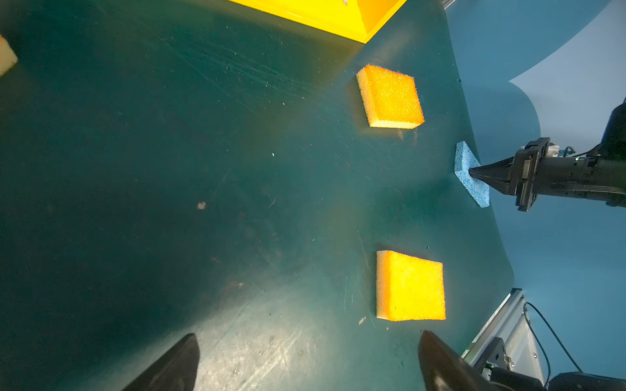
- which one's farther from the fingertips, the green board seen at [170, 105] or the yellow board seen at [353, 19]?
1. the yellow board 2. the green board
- 1.
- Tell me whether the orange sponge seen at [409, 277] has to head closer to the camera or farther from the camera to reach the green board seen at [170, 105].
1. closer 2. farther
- 1.
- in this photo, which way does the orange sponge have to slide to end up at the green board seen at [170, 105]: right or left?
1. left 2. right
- 1.
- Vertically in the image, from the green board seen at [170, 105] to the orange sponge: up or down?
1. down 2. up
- 1.
